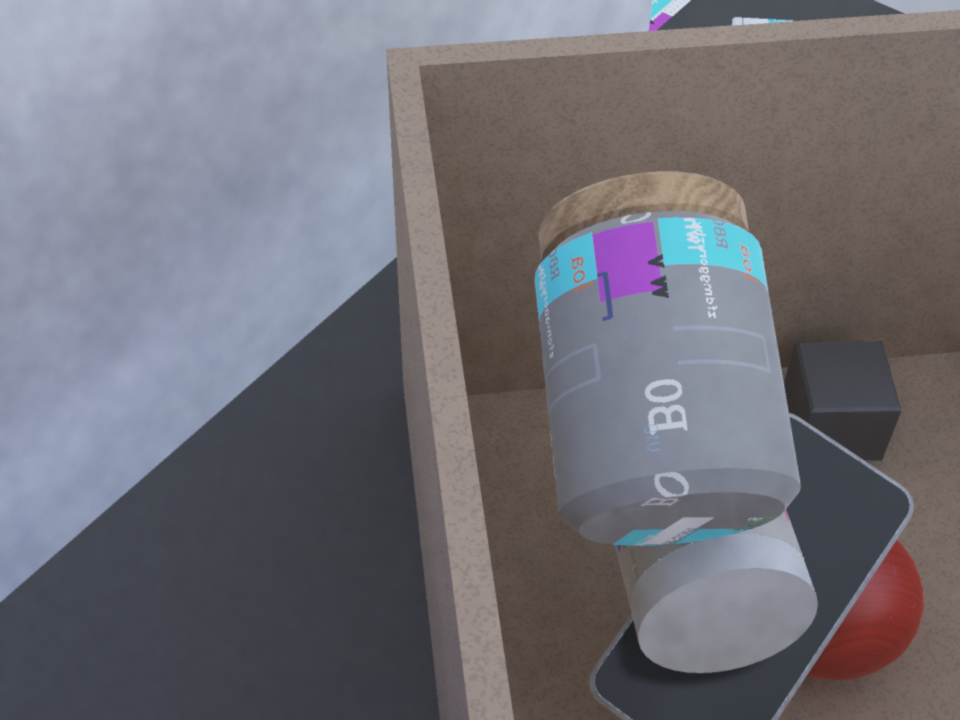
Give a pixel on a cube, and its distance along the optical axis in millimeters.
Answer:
(845, 394), 680 millimeters

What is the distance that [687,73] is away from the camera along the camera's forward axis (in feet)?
1.917

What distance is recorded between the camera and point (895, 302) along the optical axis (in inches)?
28.22

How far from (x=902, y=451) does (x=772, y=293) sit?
10.6 centimetres

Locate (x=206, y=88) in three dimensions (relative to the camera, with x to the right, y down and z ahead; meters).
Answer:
(-0.140, -0.139, 0.721)

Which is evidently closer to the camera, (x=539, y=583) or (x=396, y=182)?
(x=396, y=182)

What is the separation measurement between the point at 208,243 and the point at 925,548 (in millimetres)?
413

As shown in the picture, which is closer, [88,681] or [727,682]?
[727,682]

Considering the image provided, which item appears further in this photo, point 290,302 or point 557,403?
point 290,302

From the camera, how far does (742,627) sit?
0.518 meters

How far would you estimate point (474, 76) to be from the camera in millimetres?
572

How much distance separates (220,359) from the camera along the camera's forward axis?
85.7 centimetres

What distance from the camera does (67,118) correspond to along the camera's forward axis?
25.66 inches

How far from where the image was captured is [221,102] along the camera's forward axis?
28.99 inches

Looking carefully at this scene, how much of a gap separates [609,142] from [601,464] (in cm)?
20.9

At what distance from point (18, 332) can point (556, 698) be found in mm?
318

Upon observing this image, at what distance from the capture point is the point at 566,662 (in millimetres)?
637

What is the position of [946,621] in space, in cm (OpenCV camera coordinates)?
(21.6, 12.1, 65.2)
